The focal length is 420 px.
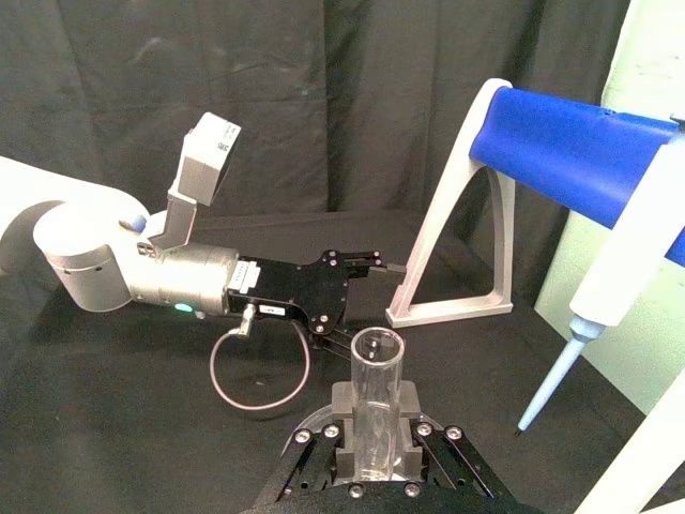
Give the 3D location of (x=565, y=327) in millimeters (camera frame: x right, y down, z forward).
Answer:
(472, 146, 883)

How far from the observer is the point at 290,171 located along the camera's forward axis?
0.76 m

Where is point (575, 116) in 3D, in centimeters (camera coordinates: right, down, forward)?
(17.1, -10.4, 30.7)

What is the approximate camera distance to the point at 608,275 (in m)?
0.24

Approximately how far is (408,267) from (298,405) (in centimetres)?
19.5

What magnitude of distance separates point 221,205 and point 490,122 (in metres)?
0.52

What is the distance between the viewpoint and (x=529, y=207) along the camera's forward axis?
833mm

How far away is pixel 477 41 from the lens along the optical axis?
0.69 metres

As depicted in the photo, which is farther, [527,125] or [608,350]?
[608,350]

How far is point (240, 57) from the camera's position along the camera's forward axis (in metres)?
0.65

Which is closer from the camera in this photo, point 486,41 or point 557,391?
point 557,391

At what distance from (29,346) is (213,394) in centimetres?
21.9

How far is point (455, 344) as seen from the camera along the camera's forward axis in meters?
0.48

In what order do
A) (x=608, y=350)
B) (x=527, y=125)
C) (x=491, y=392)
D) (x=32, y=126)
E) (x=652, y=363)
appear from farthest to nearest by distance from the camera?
(x=608, y=350), (x=652, y=363), (x=32, y=126), (x=491, y=392), (x=527, y=125)

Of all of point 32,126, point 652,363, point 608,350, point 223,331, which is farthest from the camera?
point 608,350

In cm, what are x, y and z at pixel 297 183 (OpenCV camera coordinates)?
(-8.2, -13.6, 77.1)

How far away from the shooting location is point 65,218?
32.6 centimetres

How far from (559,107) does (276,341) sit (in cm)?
34.9

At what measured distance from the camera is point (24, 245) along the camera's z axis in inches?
13.78

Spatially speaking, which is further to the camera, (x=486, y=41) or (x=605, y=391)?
(x=486, y=41)

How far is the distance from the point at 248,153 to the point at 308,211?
0.503 ft

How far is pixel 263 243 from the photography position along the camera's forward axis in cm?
68.9

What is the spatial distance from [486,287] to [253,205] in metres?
0.43
